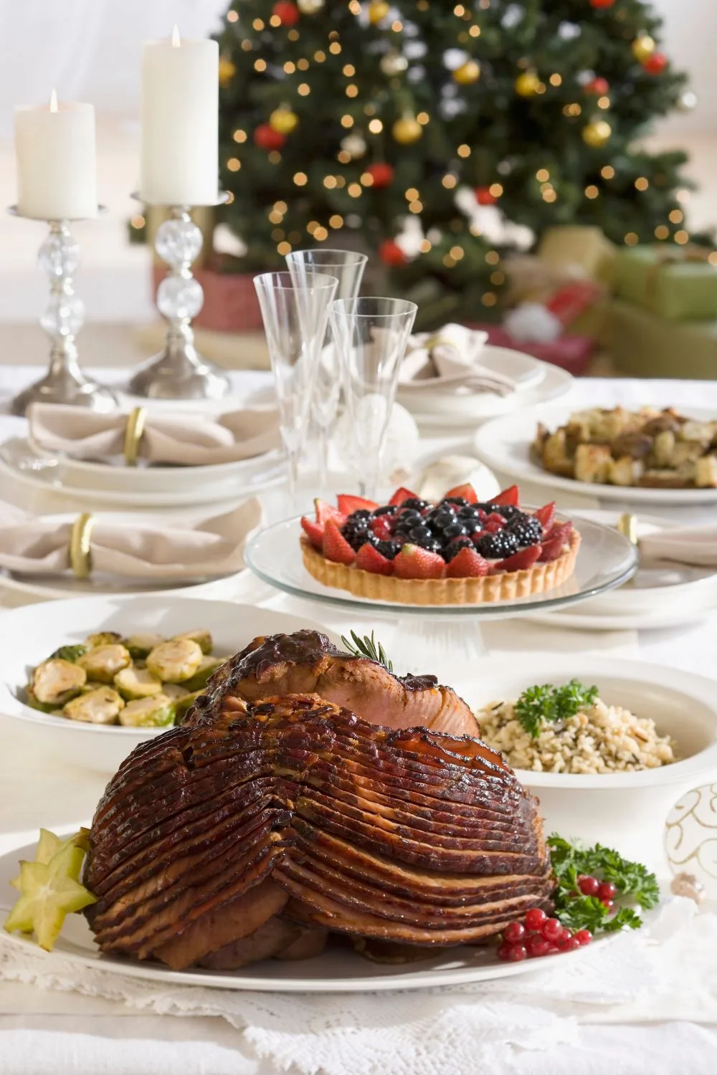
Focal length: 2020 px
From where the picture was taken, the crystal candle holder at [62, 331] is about 223.2 cm away.
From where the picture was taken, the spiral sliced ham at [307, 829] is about 118.8 cm away.
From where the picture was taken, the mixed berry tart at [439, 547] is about 156.5 cm away.
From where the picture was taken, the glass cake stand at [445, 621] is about 154.5 cm away.
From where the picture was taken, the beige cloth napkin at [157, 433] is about 202.5 cm away.
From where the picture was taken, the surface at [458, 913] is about 120.3 cm away.
